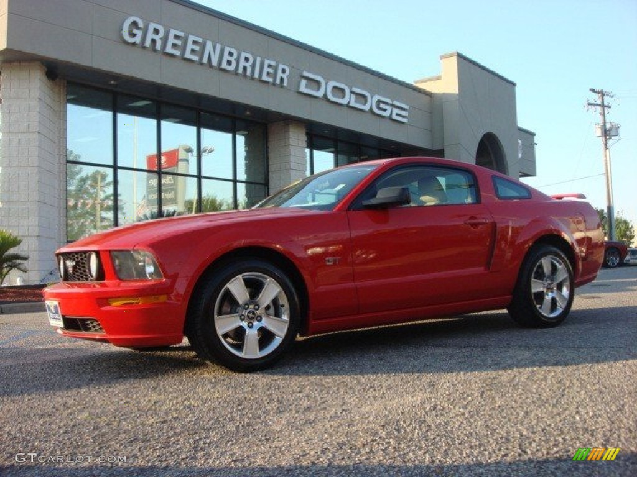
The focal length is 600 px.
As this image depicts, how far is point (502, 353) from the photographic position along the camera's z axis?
13.6ft

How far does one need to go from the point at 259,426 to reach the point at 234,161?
15686 millimetres

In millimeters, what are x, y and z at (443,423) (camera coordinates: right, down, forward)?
(547, 807, 2631)

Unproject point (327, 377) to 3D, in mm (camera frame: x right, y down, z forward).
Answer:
(54, 827, 3588)

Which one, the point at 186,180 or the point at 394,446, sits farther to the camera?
the point at 186,180

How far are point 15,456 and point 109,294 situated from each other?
137cm

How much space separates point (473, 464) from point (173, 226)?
249 centimetres

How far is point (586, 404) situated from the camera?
286 centimetres

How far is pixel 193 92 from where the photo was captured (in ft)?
49.3

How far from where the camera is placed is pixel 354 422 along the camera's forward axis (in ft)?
8.77

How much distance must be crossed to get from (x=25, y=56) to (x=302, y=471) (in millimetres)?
12556

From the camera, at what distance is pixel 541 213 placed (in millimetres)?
5516

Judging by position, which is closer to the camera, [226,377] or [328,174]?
[226,377]

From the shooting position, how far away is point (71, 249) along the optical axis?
13.2 ft

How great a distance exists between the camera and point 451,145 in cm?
2322

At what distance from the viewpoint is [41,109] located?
12898 millimetres

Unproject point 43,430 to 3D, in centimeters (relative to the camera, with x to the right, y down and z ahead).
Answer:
(-122, 85, 267)

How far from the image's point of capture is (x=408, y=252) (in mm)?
4492

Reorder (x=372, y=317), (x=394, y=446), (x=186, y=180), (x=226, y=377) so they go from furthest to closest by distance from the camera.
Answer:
(x=186, y=180) → (x=372, y=317) → (x=226, y=377) → (x=394, y=446)

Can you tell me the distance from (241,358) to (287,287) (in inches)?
21.3

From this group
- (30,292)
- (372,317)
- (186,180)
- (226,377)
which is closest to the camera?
(226,377)

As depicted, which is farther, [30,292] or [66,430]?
[30,292]

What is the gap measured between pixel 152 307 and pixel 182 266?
0.30 meters
